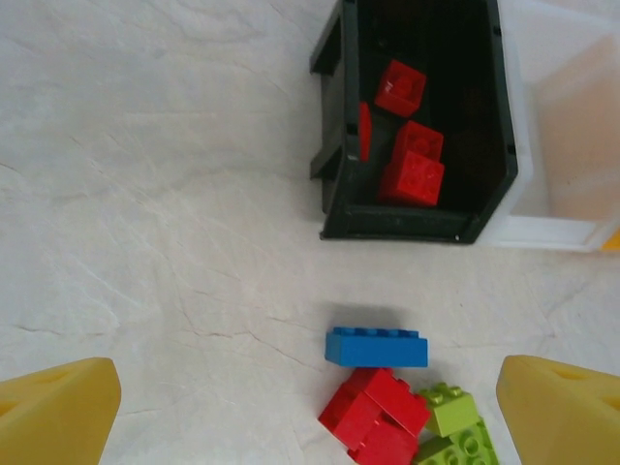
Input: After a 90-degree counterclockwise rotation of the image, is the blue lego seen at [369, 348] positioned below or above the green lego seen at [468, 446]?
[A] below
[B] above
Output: [A] below
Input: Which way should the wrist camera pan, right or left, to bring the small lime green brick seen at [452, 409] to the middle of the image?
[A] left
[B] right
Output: [B] right
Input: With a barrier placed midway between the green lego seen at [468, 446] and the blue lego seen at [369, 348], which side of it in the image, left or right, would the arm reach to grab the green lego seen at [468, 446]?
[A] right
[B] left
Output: [A] right
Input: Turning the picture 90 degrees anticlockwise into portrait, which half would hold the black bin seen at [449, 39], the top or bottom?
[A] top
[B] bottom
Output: [A] top
